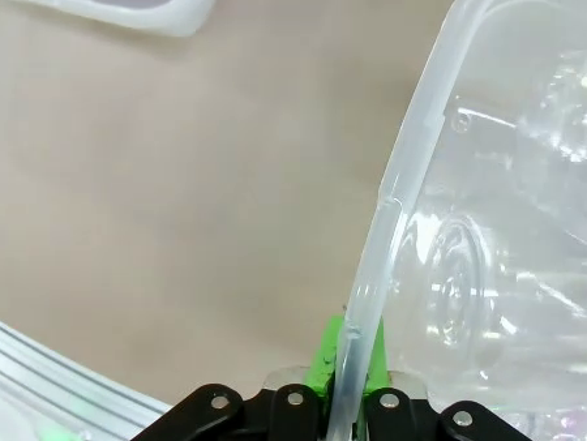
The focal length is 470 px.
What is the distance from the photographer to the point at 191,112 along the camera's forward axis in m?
0.343

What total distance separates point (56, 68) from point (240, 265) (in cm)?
22.1

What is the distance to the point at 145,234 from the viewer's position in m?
0.351

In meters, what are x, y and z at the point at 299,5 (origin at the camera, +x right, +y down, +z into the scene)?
(0.003, -0.164, 0.336)

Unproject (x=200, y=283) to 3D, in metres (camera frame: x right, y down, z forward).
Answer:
(-0.072, 0.048, 0.355)

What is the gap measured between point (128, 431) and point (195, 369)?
242 millimetres

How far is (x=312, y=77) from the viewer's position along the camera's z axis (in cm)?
34.1

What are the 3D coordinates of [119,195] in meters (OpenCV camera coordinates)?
(-0.135, -0.020, 0.349)

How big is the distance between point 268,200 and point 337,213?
52 mm

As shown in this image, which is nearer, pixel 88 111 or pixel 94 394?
pixel 88 111

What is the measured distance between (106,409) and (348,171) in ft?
1.351

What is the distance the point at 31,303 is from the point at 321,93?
0.294 m

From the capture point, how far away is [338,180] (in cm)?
34.8

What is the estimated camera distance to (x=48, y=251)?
353mm

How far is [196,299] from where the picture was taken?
0.356 metres

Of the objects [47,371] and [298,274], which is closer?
[298,274]

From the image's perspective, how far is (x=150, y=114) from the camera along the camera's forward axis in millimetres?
343

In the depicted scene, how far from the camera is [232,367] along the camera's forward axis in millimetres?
361

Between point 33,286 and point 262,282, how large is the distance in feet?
0.646

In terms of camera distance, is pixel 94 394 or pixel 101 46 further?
pixel 94 394

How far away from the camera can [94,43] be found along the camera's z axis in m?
0.338
